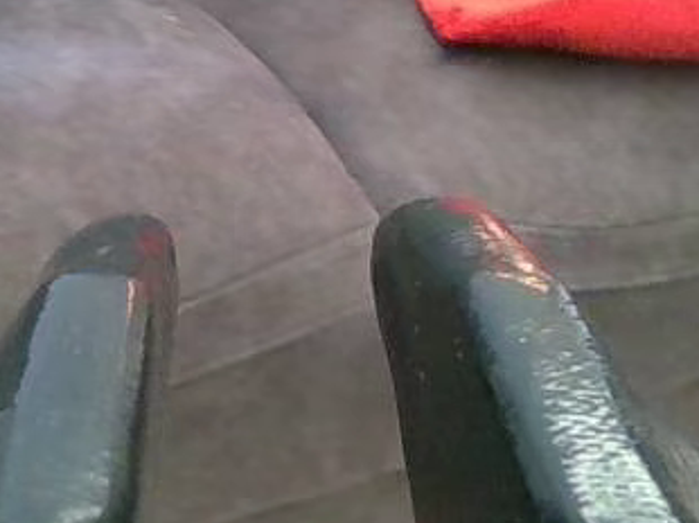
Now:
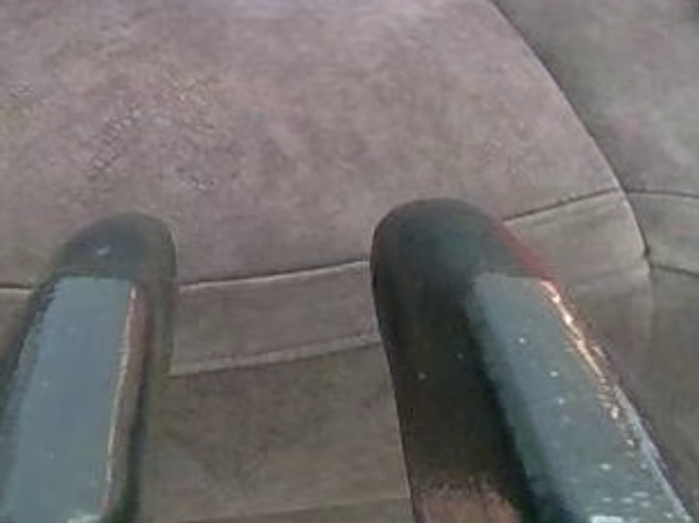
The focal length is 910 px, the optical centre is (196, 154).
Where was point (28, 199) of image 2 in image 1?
out of view
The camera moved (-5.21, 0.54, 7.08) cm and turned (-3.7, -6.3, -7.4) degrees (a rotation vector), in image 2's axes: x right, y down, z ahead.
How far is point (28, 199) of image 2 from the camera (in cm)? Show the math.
Match in image 1: out of view, so can't triangulate
Estimated depth ≈ 37.3 cm
